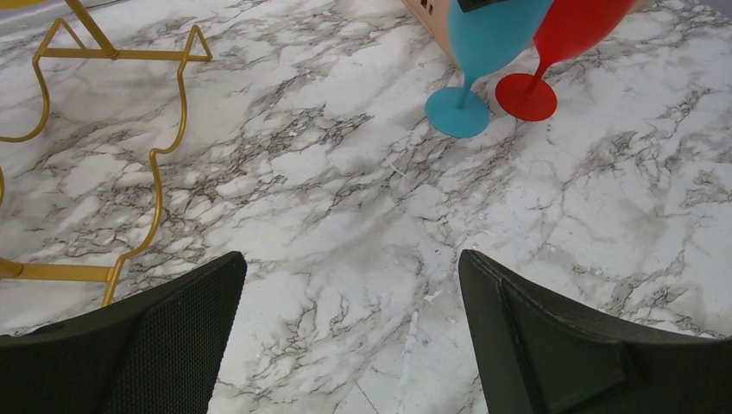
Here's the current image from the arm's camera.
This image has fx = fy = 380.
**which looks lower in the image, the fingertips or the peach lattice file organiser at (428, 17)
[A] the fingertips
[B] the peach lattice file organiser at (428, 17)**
A

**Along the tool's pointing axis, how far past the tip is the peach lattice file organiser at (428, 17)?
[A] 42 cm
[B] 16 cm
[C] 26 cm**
A

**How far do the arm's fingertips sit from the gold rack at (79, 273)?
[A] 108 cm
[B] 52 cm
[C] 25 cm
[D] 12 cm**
C

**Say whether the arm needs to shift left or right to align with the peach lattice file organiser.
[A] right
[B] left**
A

